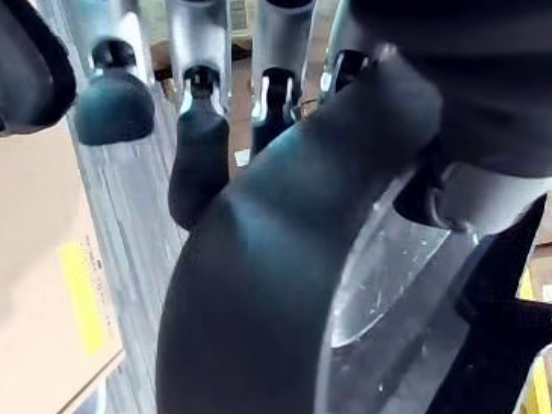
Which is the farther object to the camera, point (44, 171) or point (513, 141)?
point (44, 171)

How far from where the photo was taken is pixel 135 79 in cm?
12.3

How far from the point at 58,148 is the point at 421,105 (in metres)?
0.397

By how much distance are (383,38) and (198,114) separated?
7.4cm

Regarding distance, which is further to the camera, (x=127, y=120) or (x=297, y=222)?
(x=127, y=120)

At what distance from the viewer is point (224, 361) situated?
8.5 cm

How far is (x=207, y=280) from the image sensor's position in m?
0.091

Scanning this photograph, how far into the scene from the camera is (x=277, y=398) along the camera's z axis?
0.258ft

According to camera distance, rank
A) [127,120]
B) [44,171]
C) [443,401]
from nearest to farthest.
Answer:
[127,120] < [443,401] < [44,171]

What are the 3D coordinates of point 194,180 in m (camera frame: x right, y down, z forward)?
(-0.021, -0.007, 0.122)

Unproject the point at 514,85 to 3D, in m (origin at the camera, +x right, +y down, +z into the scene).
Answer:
(0.031, -0.016, 0.062)

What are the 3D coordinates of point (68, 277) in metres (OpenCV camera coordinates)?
(-0.180, 0.061, 0.408)

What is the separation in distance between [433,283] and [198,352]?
0.170 m

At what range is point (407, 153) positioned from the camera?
3.34 inches

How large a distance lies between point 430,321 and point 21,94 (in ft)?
1.066

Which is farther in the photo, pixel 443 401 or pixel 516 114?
pixel 443 401

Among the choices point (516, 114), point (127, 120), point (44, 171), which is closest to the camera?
point (516, 114)

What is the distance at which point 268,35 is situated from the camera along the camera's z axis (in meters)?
0.130

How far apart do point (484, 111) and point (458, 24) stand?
0.62 inches

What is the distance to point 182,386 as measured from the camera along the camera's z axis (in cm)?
9.3

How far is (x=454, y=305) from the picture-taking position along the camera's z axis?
9.41 inches

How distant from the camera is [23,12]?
357 millimetres

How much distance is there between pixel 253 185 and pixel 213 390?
0.039 m
